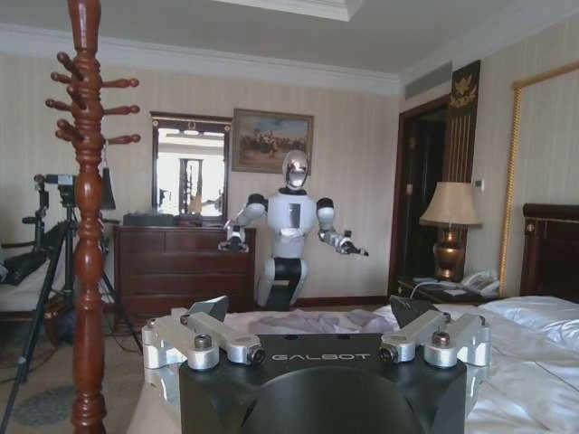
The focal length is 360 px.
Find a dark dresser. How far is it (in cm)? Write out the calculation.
Position in the image: (176, 272)
Edge pixels: (115, 276), (252, 276)
Size in the image = 252 − 115 = 137 px
Physical size ≈ 114.3 cm
Distance from the camera = focal length × physical size ÷ size in the image = 360 × 114.3 ÷ 137 = 300.4 cm
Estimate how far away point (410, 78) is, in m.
3.632
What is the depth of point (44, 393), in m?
2.026
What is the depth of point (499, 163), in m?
2.492
